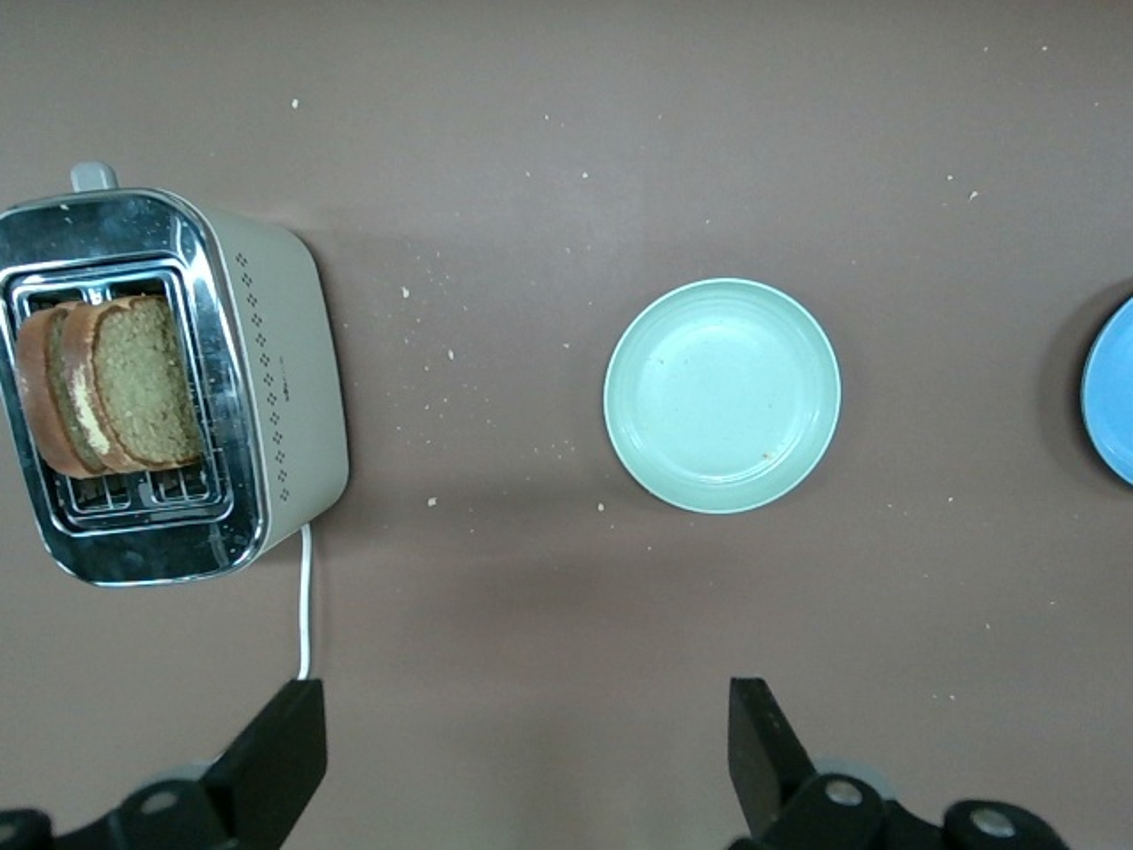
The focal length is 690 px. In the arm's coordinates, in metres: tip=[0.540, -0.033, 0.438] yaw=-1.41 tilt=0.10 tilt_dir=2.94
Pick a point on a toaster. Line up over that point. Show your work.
Toaster: at (277, 388)
Where the gripper would land: (578, 411)
Offset right in the image ≈ -0.200 m
Offset up in the image ≈ 0.041 m
Image right, in the arm's axes = (cos(yaw), sin(yaw)) = (cos(-1.41), sin(-1.41)) = (0.160, -0.987)
Image up, in the arm's axes = (-sin(yaw), cos(yaw)) = (0.987, 0.160)
Move = offset right × image right + offset up × image up = -0.200 × (0.160, -0.987) + 0.041 × (0.987, 0.160) = (0.008, 0.204) m
Goal = tip + move = (0.540, -0.033) + (0.008, 0.204) = (0.548, 0.171) m
Distance to move = √(0.008² + 0.204²) = 0.204 m
Lined up before the move (within 0.02 m)? 0.204 ≥ 0.02, so no
